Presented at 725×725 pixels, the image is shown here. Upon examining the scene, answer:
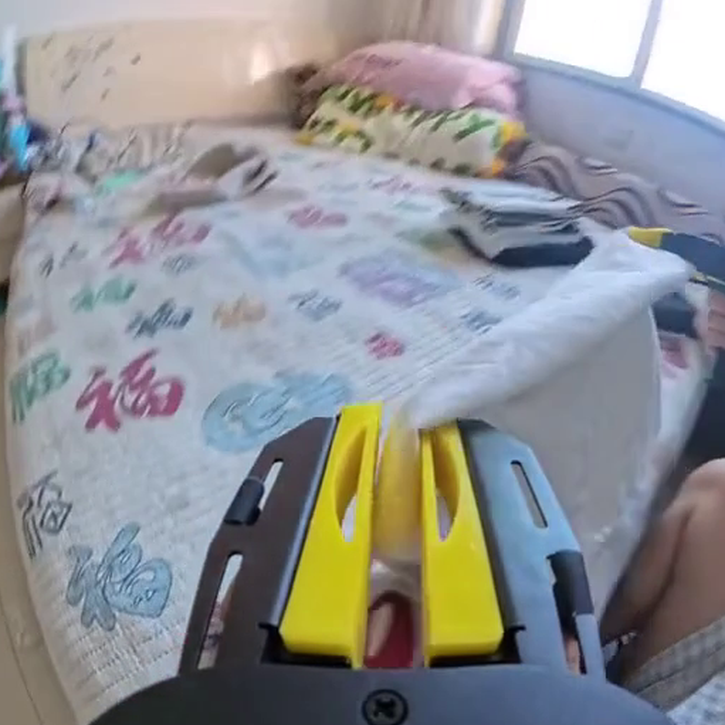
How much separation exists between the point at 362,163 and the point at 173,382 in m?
1.135

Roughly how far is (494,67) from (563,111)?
35.8 centimetres

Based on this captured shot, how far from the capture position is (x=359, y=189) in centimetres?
98.8

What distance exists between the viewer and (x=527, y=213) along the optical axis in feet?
2.287

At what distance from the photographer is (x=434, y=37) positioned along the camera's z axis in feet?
5.511

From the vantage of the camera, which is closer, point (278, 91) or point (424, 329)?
point (424, 329)

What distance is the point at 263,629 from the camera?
0.059 m

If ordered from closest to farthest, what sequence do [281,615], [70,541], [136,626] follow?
[281,615]
[136,626]
[70,541]

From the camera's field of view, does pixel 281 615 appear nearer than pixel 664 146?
Yes

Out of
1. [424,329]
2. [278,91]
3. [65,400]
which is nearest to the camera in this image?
[65,400]

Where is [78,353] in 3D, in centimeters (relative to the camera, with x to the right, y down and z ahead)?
(-34.0, -1.6, 41.3)

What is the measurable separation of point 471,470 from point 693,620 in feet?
1.773

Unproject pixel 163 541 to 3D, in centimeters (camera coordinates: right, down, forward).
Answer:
(-14.3, 12.2, 24.6)

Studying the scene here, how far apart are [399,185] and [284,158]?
1.460 feet

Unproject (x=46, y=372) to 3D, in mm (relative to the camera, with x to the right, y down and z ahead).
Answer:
(-372, 4, 386)

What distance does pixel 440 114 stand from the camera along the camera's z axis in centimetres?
139.6

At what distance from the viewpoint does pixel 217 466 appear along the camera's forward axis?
311mm

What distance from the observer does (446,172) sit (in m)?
1.358

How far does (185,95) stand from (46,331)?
1.778 metres

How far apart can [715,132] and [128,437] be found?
2006 millimetres

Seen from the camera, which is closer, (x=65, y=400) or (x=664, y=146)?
(x=65, y=400)

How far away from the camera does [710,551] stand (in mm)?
341

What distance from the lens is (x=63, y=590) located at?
8.24 inches
